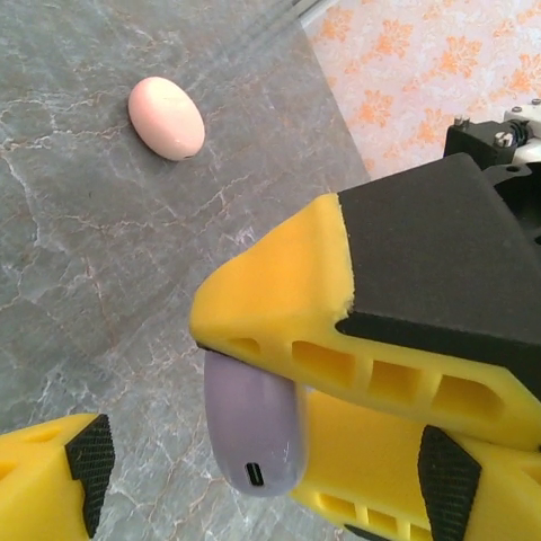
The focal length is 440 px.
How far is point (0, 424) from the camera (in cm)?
14.3
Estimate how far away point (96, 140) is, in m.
0.22
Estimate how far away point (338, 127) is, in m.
0.57
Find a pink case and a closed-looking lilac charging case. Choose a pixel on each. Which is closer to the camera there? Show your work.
Pink case: pixel (167, 117), depth ≈ 24.8 cm
Closed-looking lilac charging case: pixel (255, 423), depth ≈ 8.8 cm
Comparison: 8.8 < 24.8
Closer: closed-looking lilac charging case
